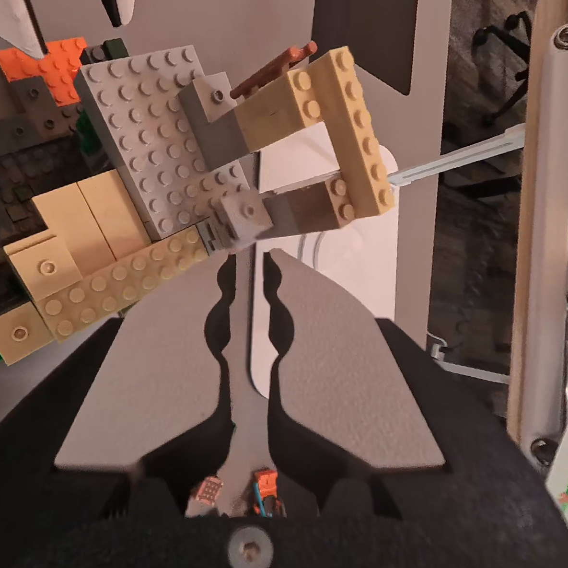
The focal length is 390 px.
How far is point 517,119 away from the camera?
223.2 cm

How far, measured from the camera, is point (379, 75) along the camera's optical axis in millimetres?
378

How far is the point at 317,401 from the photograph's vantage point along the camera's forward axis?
75 millimetres

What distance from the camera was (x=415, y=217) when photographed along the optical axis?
419mm

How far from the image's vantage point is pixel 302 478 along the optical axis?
0.243 feet

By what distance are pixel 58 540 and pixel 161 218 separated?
0.112 m

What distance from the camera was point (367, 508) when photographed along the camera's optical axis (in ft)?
0.193

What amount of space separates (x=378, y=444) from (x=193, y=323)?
4.8 cm

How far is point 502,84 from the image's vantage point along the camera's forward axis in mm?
2122

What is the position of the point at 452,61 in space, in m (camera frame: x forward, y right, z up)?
(1.822, 0.750, 1.011)

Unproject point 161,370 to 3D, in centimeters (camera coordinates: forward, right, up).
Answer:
(7.9, -2.6, -1.8)

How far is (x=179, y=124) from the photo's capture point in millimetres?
147

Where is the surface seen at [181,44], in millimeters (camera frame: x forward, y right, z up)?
(249, -69, 159)

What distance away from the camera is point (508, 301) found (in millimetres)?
2145
